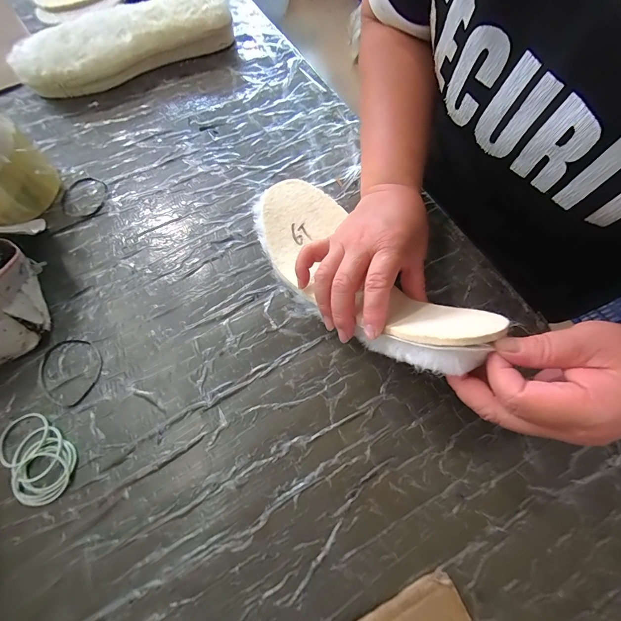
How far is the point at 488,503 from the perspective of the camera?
0.855 ft

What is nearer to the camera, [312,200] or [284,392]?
[284,392]

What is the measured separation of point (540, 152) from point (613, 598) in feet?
1.096

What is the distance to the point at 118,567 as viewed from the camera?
0.244m

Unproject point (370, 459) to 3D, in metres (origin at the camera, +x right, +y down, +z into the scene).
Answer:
(0.052, 0.128, 0.274)

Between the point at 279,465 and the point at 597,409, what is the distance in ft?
0.727

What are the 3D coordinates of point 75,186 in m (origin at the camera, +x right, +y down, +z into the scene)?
(-0.274, -0.145, 0.372)

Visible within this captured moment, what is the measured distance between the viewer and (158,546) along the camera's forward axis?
9.82 inches

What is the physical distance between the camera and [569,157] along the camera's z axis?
0.216 metres

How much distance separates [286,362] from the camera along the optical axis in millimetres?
304

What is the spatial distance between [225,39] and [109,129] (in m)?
0.212

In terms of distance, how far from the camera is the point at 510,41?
0.677ft

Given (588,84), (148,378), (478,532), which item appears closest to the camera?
(588,84)

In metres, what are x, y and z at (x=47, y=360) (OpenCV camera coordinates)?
(-0.248, 0.047, 0.301)

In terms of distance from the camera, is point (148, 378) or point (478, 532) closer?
point (478, 532)

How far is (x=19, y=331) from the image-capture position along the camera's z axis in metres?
0.286

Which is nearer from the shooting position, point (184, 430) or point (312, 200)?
point (184, 430)

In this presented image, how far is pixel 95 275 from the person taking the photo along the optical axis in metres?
0.333

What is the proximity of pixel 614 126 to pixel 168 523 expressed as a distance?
0.408 metres

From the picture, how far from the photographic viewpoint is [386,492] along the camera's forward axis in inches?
10.42

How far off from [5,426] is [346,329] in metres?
0.307

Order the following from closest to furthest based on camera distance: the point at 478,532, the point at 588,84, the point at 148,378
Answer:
the point at 588,84
the point at 478,532
the point at 148,378

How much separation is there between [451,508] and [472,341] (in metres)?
0.154
